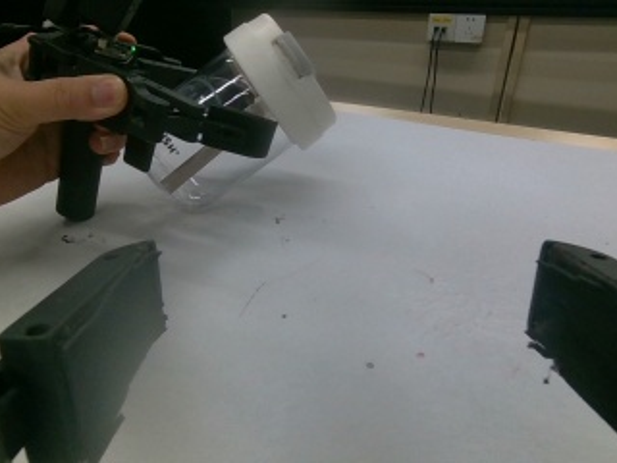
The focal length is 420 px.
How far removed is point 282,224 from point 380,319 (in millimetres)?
99

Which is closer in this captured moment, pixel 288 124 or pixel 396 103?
pixel 288 124

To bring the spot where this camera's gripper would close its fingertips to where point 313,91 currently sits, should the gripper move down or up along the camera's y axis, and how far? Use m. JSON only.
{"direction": "up", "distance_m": 0.088}

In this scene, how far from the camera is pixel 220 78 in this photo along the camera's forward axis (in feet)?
0.770

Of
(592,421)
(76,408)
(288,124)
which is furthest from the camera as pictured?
(288,124)

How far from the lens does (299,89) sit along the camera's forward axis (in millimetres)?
239

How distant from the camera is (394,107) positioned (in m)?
1.546

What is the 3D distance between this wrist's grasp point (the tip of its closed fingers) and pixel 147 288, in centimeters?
5.0

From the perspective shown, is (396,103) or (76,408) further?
(396,103)

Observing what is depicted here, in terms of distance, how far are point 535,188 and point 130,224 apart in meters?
0.278

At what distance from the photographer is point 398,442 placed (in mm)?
142

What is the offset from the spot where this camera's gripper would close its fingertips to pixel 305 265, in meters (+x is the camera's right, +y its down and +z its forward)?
(-0.010, 0.012, 0.115)

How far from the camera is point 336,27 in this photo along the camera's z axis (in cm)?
148.6

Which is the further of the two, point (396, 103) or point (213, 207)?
point (396, 103)

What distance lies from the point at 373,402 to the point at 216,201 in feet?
0.598

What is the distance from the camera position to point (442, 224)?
0.259 metres

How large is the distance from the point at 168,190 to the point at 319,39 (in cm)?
144.5

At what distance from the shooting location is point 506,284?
0.685 ft

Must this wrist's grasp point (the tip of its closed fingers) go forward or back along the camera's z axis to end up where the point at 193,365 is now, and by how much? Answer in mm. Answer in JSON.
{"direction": "forward", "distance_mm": 60}

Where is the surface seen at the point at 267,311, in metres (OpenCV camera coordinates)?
(-0.020, 0.038, 0.198)

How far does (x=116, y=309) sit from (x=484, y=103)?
5.088ft

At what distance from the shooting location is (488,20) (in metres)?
1.289

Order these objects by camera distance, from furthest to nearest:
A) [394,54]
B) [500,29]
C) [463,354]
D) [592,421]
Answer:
1. [394,54]
2. [500,29]
3. [463,354]
4. [592,421]

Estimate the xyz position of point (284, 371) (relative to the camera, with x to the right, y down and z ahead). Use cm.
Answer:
(-1.0, 5.6, 16.9)

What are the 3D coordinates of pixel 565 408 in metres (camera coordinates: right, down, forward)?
(0.093, 0.064, 0.151)

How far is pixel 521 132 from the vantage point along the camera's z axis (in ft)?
1.487

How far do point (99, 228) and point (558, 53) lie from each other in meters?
1.440
